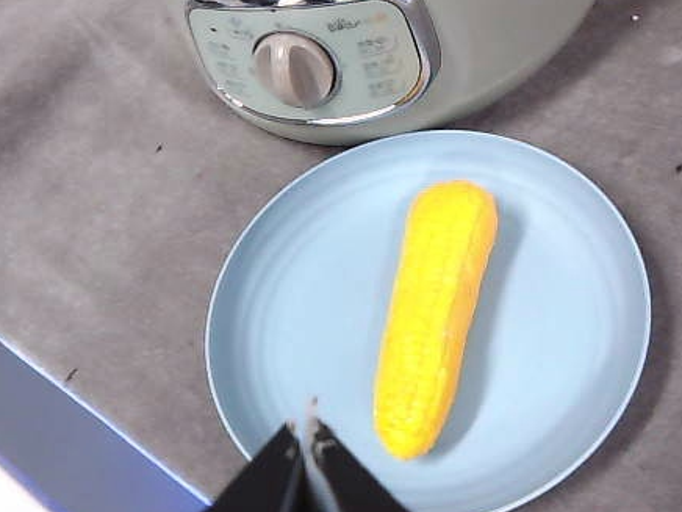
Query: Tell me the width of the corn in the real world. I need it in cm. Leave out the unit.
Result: 3.5
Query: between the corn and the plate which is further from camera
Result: plate
